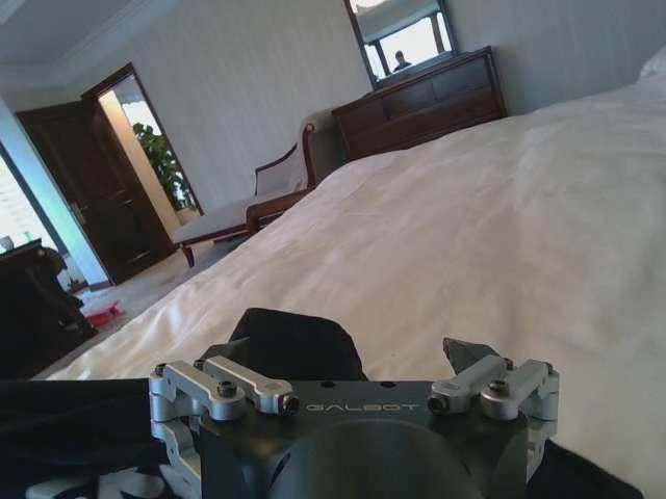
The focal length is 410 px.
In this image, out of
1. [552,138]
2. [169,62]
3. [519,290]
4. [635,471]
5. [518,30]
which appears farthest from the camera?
[169,62]

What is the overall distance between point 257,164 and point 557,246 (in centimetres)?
380.6

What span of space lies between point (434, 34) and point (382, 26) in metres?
0.397

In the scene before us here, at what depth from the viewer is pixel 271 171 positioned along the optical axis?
3.847m

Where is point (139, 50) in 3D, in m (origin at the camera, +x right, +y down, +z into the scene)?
(-1.848, -1.980, 3.966)

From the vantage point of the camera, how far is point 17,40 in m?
3.590

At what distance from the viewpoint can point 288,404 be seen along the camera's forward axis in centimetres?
13.3

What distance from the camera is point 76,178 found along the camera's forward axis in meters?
4.304

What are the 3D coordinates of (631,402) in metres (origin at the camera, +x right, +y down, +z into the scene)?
(0.173, 0.086, 0.231)

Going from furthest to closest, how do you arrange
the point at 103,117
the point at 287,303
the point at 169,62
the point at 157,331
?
the point at 103,117 → the point at 169,62 → the point at 157,331 → the point at 287,303

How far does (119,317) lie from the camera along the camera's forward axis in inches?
127.81

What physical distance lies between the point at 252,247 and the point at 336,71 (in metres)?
2.849

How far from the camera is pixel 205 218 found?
3964mm

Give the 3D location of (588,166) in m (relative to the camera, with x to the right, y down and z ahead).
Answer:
(0.363, -0.119, 0.565)

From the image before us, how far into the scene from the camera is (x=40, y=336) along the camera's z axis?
2.823 metres

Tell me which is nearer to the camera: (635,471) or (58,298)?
(635,471)

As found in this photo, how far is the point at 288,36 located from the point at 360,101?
1003 mm

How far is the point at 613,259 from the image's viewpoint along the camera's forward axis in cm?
35.9

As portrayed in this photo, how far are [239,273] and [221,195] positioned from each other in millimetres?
3815

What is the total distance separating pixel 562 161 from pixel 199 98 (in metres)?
3.936

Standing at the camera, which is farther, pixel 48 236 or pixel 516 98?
pixel 48 236

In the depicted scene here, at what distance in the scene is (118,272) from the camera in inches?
179.12

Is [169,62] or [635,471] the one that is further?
[169,62]
